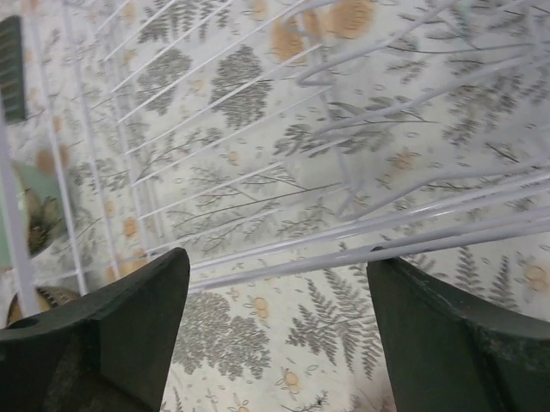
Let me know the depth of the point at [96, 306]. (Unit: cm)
The point at [96, 306] sits about 8.7 centimeters away.
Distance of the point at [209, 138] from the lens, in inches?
Somewhere near 12.2 inches.
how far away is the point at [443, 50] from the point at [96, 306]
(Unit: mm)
It comes to 219 millimeters.
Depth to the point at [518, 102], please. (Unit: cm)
That's 19.5 centimeters.
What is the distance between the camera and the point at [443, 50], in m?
It's about 0.213 meters away.
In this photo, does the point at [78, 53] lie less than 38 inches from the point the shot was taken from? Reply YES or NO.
YES
